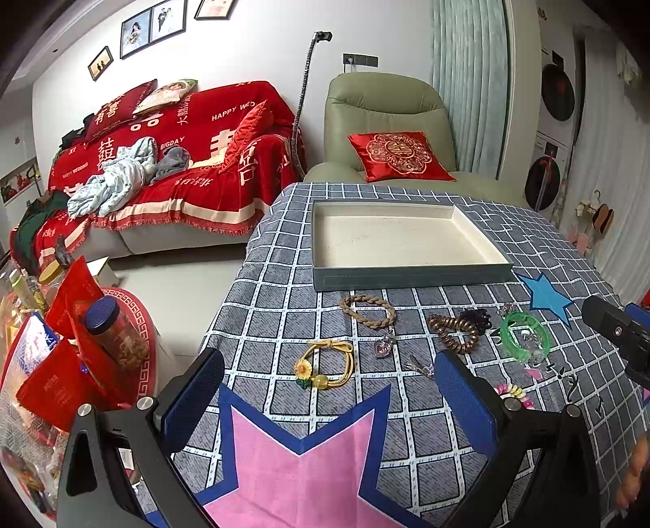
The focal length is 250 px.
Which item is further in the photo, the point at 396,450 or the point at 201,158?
the point at 201,158

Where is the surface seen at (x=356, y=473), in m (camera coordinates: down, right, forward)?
(0.147, 0.021, 0.145)

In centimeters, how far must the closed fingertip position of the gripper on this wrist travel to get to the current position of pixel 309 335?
12.8

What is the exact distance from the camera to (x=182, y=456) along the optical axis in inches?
5.59

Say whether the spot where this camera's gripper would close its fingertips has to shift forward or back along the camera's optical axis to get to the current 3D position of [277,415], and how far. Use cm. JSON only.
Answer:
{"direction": "forward", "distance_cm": 5.5}

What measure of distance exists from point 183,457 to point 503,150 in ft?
5.475

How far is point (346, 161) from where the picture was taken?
1185 millimetres

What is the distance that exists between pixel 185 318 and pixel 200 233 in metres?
0.401

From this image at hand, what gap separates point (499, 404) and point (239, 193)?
1.042m

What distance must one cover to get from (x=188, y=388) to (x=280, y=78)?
1934 mm

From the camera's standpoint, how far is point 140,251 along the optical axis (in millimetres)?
1112

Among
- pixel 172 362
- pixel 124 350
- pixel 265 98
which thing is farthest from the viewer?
pixel 265 98

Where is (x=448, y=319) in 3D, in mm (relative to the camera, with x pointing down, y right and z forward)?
(46, 133, 252)

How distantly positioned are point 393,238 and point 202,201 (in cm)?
91.8

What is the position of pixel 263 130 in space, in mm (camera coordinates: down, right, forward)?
(-710, -314, 1034)

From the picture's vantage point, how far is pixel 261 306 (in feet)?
0.941

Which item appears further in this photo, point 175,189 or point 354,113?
point 354,113

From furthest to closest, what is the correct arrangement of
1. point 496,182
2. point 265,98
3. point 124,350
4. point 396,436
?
point 265,98
point 496,182
point 124,350
point 396,436

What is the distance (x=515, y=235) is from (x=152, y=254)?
5.992 feet

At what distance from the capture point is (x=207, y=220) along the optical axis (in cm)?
101.2

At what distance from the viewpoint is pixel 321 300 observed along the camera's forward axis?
0.964ft

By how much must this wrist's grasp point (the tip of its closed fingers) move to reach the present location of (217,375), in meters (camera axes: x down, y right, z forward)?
(0.009, -0.049, -0.031)

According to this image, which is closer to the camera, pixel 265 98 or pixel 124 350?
pixel 124 350

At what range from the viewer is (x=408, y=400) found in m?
0.191

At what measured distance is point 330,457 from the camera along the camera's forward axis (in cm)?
15.7

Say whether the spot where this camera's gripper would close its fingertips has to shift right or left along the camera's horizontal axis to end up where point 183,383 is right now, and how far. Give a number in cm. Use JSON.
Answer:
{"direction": "left", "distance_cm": 5.3}

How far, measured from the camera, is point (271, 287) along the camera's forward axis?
31.1cm
